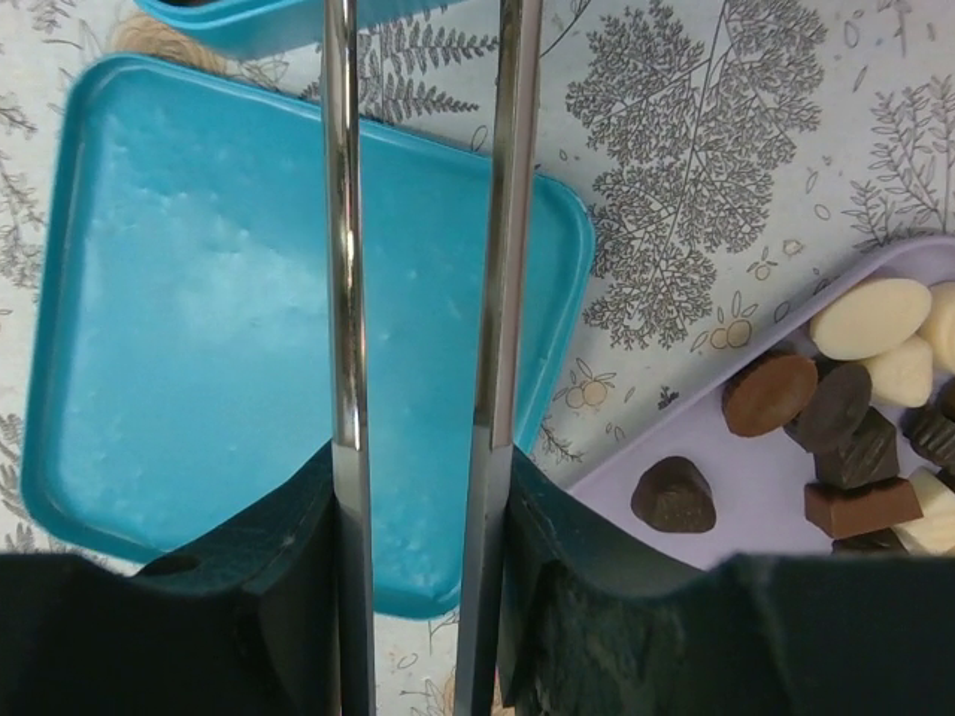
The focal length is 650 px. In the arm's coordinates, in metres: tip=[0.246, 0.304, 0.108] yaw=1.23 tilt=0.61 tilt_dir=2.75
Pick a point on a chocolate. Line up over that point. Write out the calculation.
Chocolate: pixel (672, 500)
Where the gripper would land: (415, 347)
Gap right in the picture ≈ 0.097 m
Gap up in the picture ≈ -0.059 m
Picture right, in the arm's axes = (cos(yaw), sin(yaw)) = (cos(1.23), sin(1.23)) = (0.334, 0.942)
Picture up, in the arm's axes = (-sin(yaw), cos(yaw)) = (-0.942, 0.334)
Move = gap right · picture right + gap up · picture up = 0.097 · (0.334, 0.942) + (-0.059) · (-0.942, 0.334) = (0.088, 0.072) m
Target = tip + move = (0.246, 0.304) + (0.088, 0.072) = (0.334, 0.376) m
Distance to move = √(0.088² + 0.072²) = 0.114 m
Lined up already (within 0.02 m)? 0.114 ≥ 0.02, so no
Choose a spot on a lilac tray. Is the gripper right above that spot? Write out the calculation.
Lilac tray: pixel (760, 469)
Where the gripper would land: (415, 347)
Gap right in the picture ≈ 0.140 m
Gap up in the picture ≈ -0.053 m
Picture right, in the arm's axes = (cos(yaw), sin(yaw)) = (cos(1.23), sin(1.23)) = (0.334, 0.942)
Picture up, in the arm's axes = (-sin(yaw), cos(yaw)) = (-0.942, 0.334)
Move = gap right · picture right + gap up · picture up = 0.140 · (0.334, 0.942) + (-0.053) · (-0.942, 0.334) = (0.097, 0.114) m
Target = tip + move = (0.246, 0.304) + (0.097, 0.114) = (0.343, 0.418) m
Distance to move = √(0.097² + 0.114²) = 0.150 m
Lined up (within 0.02 m)? 0.150 ≥ 0.02, so no
